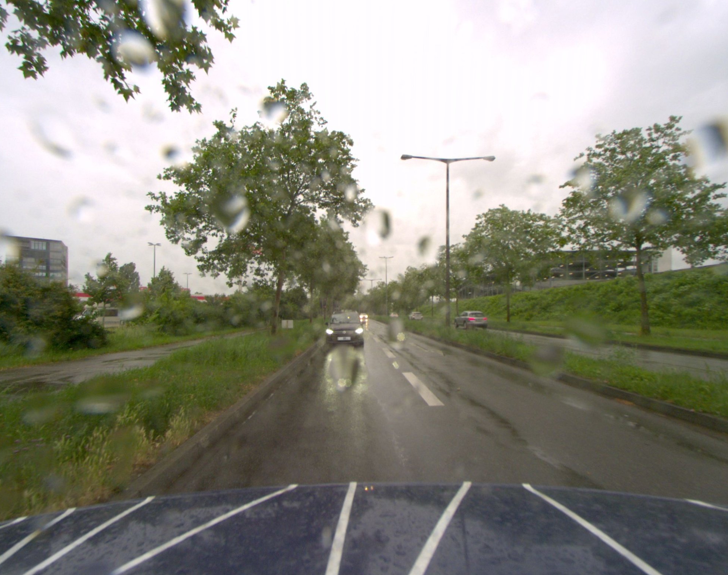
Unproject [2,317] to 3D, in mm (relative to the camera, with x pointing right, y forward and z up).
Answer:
(-12028, 10772, -1002)

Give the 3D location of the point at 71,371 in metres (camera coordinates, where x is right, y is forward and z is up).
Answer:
(-8.54, 9.38, -2.44)

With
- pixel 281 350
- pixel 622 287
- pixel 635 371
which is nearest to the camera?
pixel 635 371

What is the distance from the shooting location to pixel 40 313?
38.1 feet

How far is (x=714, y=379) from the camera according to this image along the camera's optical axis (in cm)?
562

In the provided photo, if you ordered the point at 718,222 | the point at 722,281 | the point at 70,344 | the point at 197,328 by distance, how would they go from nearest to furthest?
the point at 70,344 → the point at 718,222 → the point at 197,328 → the point at 722,281

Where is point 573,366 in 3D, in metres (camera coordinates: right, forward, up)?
(4.83, 7.85, -1.85)

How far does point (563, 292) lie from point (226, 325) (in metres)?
44.8

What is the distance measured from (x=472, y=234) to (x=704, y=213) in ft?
59.7

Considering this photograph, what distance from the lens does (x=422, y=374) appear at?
342 inches

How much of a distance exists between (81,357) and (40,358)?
109cm

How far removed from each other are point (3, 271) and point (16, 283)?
0.68 m

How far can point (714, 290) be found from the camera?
28408 mm

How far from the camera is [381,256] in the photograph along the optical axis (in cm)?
5383

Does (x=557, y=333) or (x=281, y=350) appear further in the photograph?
(x=557, y=333)

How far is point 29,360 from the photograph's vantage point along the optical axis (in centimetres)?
1018

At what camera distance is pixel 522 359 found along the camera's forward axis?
9020 mm

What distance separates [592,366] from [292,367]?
7464 millimetres

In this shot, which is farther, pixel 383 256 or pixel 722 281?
pixel 383 256

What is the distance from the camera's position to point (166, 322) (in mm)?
20362

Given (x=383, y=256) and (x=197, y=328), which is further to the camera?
(x=383, y=256)

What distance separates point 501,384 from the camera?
7368mm

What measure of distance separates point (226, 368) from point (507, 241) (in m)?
28.0
